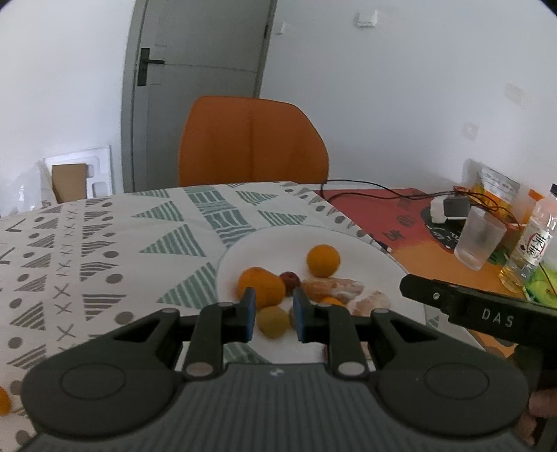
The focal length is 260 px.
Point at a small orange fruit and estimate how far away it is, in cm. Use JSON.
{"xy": [269, 288], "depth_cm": 21.9}
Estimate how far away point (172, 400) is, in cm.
4.6
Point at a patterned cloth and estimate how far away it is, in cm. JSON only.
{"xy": [86, 267], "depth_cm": 22.7}
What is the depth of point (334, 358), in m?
0.06
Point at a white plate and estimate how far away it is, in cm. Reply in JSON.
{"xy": [279, 248], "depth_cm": 29.0}
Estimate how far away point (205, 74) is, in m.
1.32
